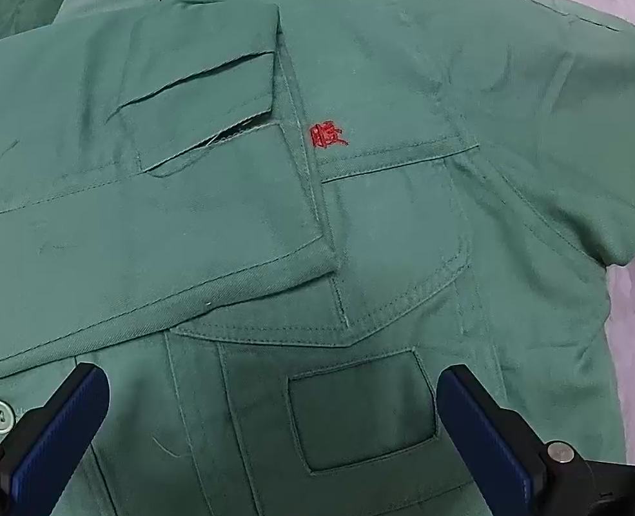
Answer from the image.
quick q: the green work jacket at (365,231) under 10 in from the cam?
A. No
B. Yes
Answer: B
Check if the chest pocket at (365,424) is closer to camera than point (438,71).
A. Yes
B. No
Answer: A
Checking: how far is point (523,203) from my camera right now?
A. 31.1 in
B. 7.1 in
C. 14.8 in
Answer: B
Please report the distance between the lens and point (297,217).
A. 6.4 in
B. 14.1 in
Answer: A
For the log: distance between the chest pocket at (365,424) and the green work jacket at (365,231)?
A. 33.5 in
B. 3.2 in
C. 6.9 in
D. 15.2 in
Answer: B
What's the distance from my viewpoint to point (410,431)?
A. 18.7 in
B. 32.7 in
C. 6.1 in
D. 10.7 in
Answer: C
